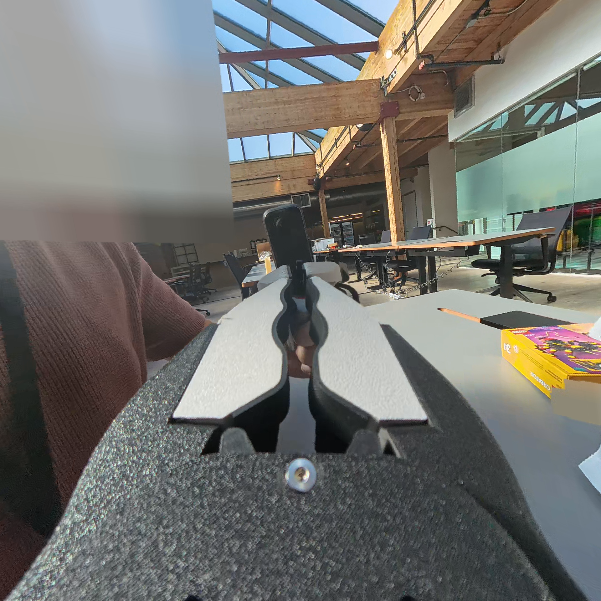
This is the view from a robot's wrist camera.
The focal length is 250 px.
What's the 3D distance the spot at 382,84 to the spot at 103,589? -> about 5.7 m
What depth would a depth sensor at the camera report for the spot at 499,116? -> about 3.8 m
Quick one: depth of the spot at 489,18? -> about 3.3 m
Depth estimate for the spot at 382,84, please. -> about 4.2 m
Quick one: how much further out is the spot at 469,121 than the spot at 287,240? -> about 4.0 m
